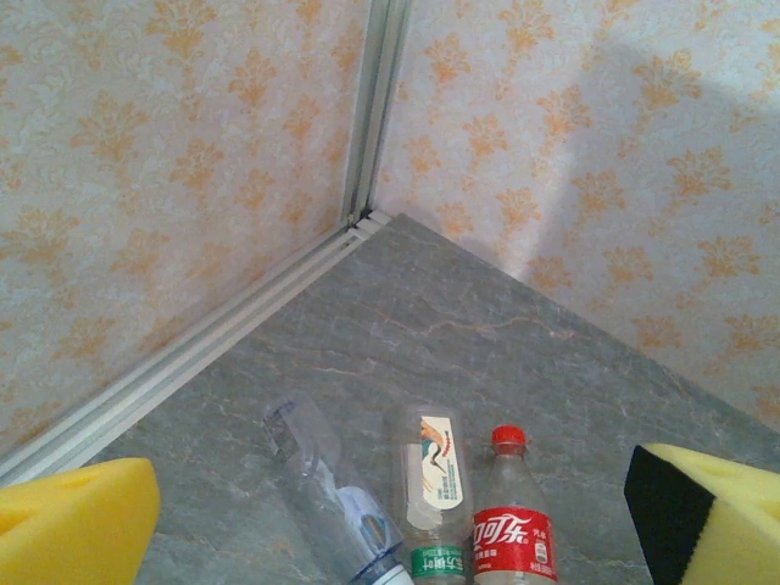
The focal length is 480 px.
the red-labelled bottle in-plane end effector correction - 9 cm right, 25 cm down
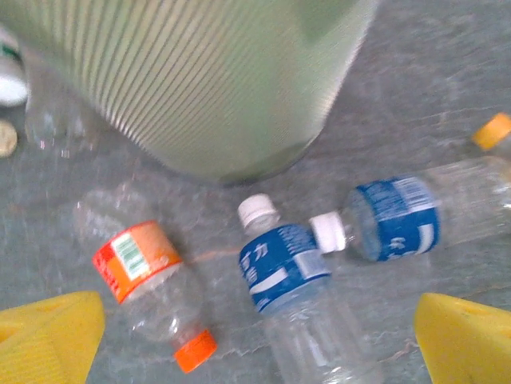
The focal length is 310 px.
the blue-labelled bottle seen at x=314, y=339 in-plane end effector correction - 4 cm right, 10 cm down
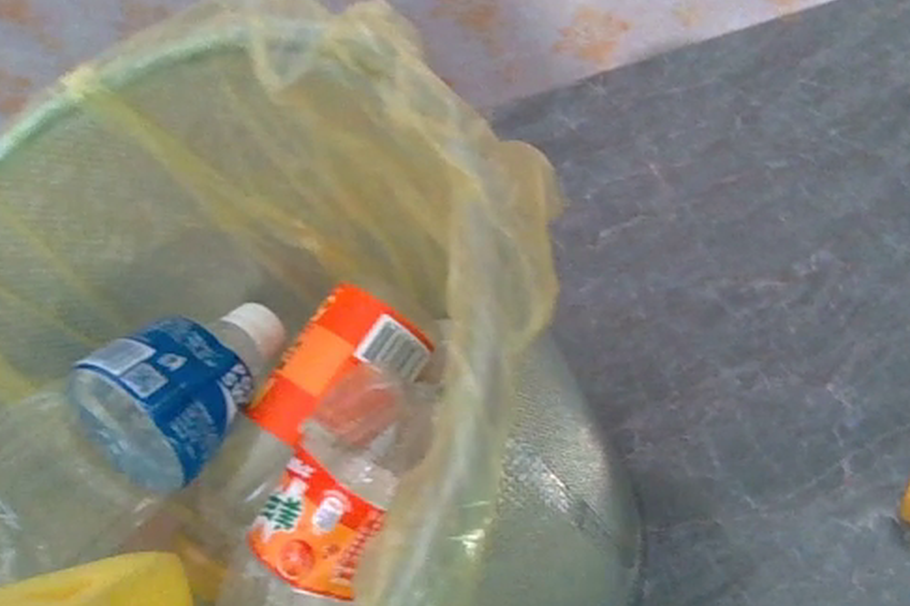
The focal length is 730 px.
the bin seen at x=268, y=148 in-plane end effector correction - 11 cm left, 1 cm up
